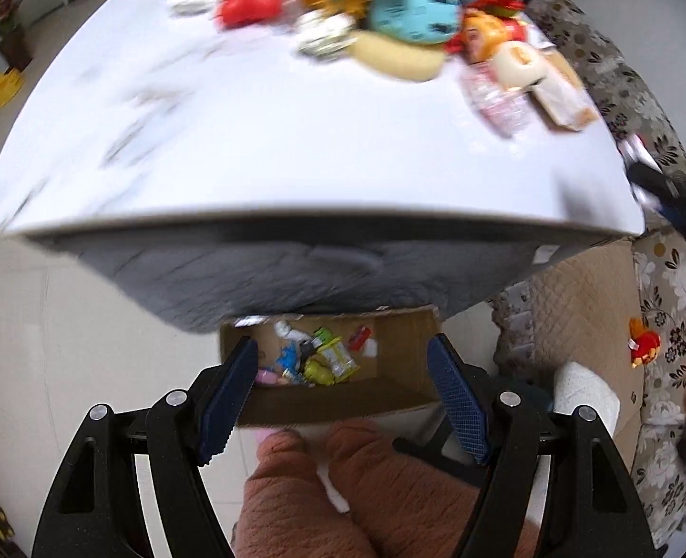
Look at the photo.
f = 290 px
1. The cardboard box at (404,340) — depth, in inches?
26.6 inches
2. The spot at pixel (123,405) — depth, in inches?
26.3 inches
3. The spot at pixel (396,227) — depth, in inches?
7.6 inches
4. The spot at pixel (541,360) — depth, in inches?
29.0 inches
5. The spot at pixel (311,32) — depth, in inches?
5.9 inches
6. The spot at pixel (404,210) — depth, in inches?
6.3 inches
